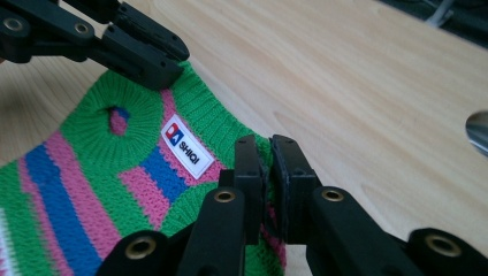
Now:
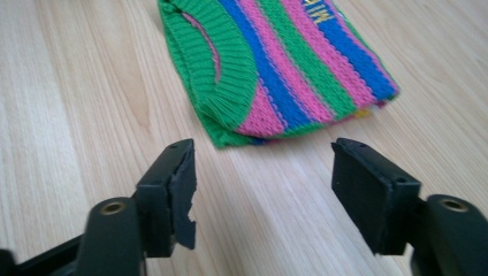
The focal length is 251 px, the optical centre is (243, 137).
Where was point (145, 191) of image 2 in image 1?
on the gripper
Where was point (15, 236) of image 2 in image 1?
out of view
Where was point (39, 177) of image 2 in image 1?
out of view
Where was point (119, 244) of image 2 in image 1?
on the gripper
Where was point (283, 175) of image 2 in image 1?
out of view
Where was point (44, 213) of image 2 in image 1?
out of view
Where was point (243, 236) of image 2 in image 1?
out of view
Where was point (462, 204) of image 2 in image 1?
on the gripper
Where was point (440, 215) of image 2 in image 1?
on the gripper
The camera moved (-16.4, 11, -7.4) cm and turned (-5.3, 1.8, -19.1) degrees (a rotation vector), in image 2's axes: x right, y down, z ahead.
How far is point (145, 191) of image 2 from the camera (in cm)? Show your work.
In image 1: it moves with the camera, so can't triangulate
Depth ≈ 6.6 cm
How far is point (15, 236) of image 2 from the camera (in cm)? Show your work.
In image 1: out of view, so can't triangulate
Depth ≈ 11.7 cm
